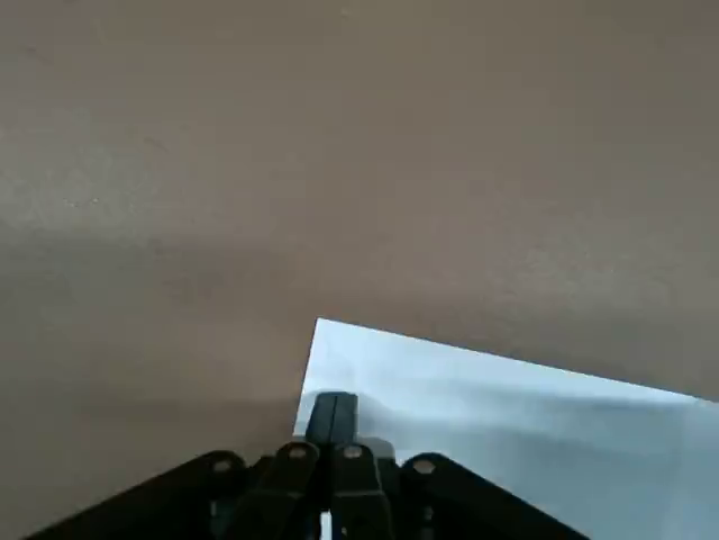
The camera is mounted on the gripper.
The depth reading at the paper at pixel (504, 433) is 15.7 cm.
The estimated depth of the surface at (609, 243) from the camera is 16.5 cm.
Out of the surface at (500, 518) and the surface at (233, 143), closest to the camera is the surface at (500, 518).
